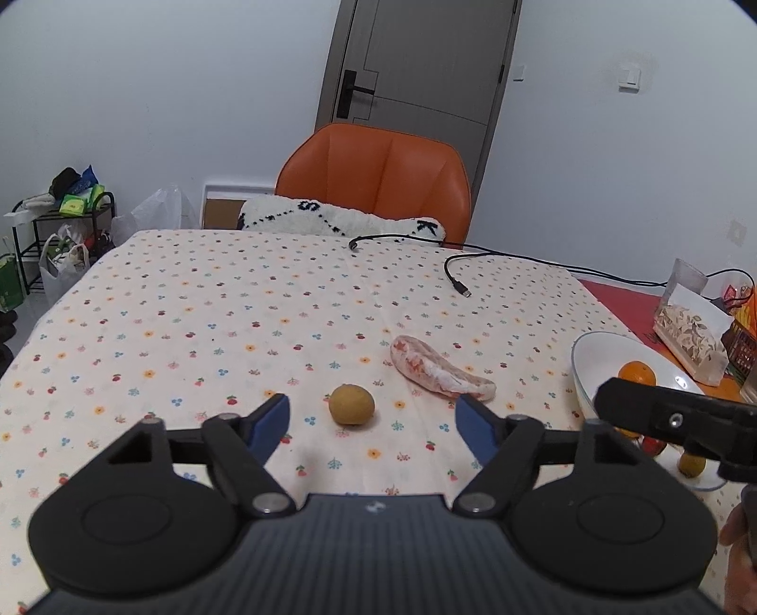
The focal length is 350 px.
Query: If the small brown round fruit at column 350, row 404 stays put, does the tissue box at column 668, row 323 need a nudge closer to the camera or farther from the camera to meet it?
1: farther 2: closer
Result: 2
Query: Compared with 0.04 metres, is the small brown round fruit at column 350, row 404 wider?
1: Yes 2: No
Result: 2
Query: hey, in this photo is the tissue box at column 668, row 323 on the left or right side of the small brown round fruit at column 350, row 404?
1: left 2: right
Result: 2
